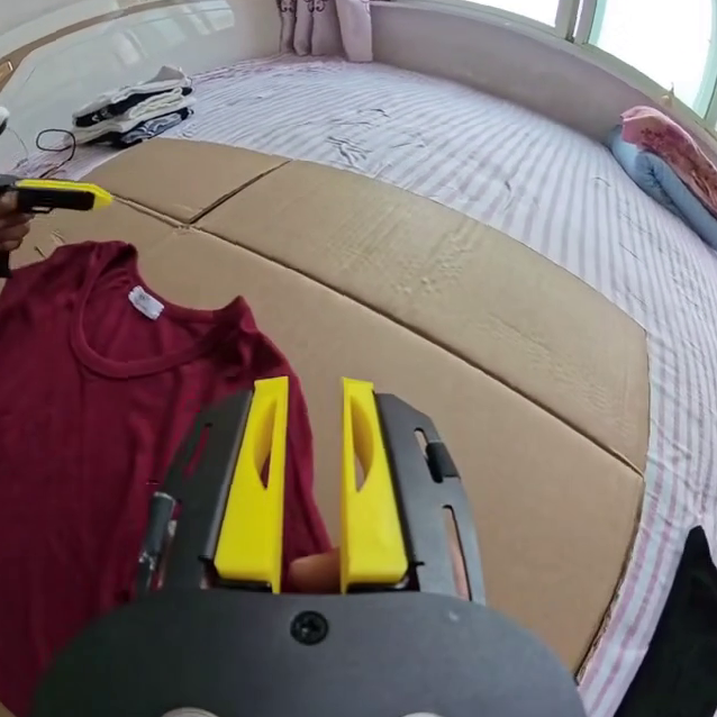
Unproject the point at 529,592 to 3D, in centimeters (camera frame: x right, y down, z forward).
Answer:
(14.9, 18.4, 19.4)

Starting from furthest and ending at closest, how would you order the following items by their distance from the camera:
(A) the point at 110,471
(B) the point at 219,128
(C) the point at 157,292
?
(B) the point at 219,128
(C) the point at 157,292
(A) the point at 110,471

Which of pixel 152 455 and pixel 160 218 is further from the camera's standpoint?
pixel 160 218

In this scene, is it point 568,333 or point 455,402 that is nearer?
point 455,402

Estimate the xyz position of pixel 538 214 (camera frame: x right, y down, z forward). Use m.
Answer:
(0.356, -0.279, 0.530)

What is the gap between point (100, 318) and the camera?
0.280m

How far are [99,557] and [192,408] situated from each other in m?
0.156

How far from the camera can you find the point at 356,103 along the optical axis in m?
0.808

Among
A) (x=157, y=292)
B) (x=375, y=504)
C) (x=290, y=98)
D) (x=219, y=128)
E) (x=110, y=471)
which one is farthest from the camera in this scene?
(x=290, y=98)

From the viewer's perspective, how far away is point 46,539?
0.154 meters

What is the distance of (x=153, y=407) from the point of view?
0.238 metres

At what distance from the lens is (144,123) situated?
610 mm

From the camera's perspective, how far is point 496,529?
0.728ft

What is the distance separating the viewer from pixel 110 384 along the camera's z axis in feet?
0.793

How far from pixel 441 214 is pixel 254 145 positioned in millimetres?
464

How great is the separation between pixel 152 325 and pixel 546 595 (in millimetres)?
454

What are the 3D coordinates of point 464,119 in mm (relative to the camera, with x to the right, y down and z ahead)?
(367, -761, 830)

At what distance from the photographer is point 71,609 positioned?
0.424 feet

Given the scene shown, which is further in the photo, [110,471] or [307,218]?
[307,218]

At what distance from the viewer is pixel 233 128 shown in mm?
656

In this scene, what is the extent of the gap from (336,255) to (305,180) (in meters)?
0.203

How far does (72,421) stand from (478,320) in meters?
0.434

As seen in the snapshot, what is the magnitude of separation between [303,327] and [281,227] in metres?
0.175
